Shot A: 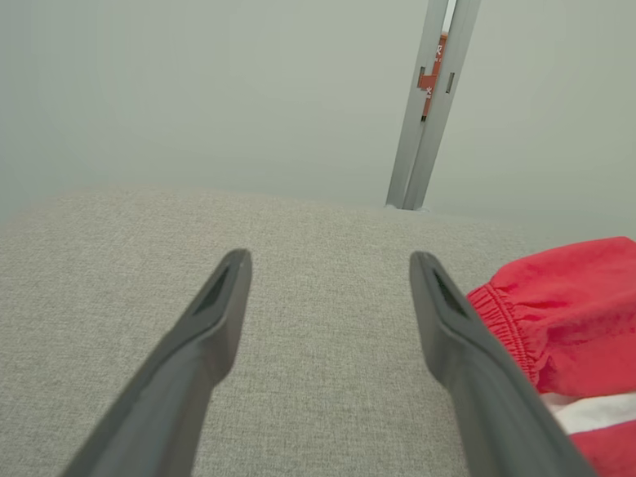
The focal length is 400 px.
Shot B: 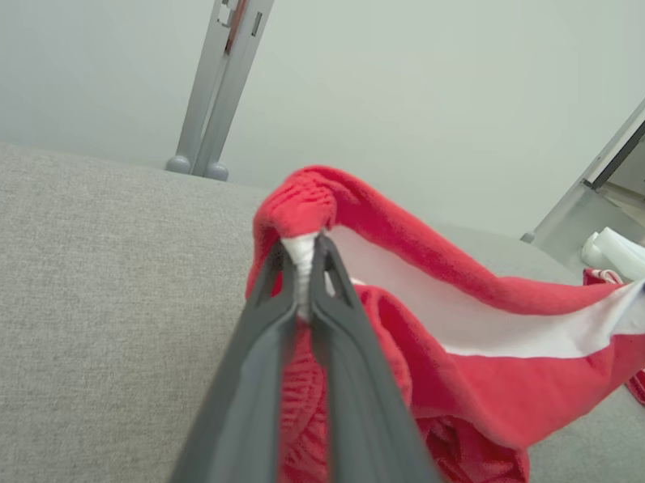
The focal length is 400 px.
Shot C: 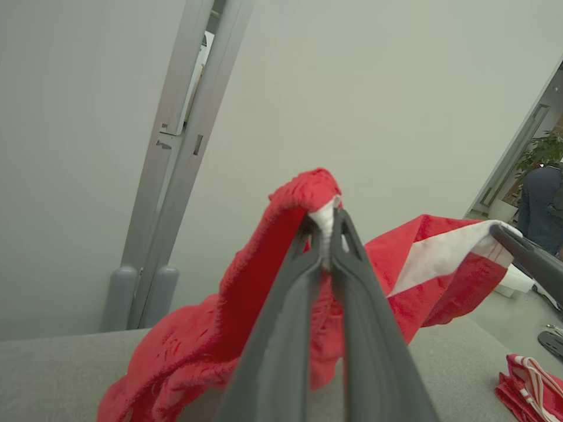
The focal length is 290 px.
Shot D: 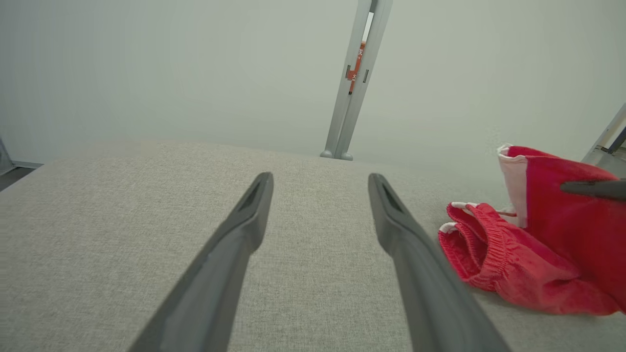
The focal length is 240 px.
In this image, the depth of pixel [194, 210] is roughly 10.5 inches.
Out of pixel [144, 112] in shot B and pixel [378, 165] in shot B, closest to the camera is pixel [144, 112] in shot B.
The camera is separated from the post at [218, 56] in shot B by 23.1 inches.
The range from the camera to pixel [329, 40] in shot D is 24.0 inches.
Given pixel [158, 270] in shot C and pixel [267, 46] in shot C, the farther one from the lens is pixel [158, 270] in shot C.
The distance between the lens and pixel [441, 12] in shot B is 26.3 inches.
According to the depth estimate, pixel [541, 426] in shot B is 7.9 inches from the camera.
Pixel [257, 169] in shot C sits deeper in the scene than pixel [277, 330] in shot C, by 19.3 inches.
